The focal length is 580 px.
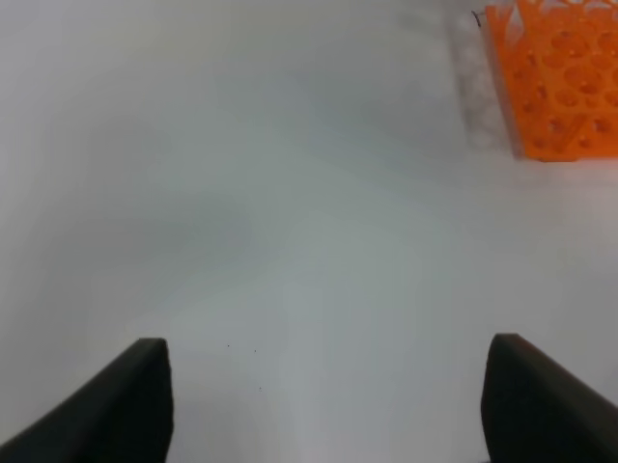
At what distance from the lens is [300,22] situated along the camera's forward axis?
512mm

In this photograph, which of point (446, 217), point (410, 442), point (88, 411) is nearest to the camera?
point (88, 411)

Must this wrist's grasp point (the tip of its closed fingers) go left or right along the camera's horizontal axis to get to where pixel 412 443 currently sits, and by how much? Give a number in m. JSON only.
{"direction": "right", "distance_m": 0.052}

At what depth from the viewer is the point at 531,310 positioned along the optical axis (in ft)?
1.256

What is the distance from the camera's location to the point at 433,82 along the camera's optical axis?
1.596 feet

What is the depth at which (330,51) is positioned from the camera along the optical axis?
1.628 feet

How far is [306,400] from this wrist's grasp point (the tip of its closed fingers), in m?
0.227

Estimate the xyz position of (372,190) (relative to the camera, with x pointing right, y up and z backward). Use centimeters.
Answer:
(4.2, 3.2, -42.5)

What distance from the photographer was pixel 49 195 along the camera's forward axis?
1.321ft

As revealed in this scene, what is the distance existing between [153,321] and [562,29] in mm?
366

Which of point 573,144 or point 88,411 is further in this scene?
point 573,144

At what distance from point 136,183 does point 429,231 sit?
0.682ft

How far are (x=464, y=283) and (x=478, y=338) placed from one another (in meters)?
0.039

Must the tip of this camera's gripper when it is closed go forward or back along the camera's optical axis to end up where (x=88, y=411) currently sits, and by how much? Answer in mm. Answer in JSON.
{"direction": "back", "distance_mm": 33}

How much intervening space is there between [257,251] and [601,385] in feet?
0.752

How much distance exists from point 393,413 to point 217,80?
11.36 inches

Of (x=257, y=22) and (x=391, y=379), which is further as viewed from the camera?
(x=257, y=22)

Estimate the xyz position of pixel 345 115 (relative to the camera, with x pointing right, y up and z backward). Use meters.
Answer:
(0.024, 0.094, -0.461)

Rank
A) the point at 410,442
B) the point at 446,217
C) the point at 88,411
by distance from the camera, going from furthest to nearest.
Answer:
the point at 446,217, the point at 410,442, the point at 88,411

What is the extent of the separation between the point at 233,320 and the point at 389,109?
0.216m

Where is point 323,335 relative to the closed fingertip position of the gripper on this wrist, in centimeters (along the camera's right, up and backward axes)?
(0.2, -3.2, -23.9)

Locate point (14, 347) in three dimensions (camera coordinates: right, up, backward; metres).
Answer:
(-0.176, -0.066, -0.346)

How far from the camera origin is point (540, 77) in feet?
1.402

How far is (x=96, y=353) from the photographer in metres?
0.347

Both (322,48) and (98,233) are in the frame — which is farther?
(322,48)

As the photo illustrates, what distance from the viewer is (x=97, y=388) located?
3.86 inches

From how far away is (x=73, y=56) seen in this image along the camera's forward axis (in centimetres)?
47.2
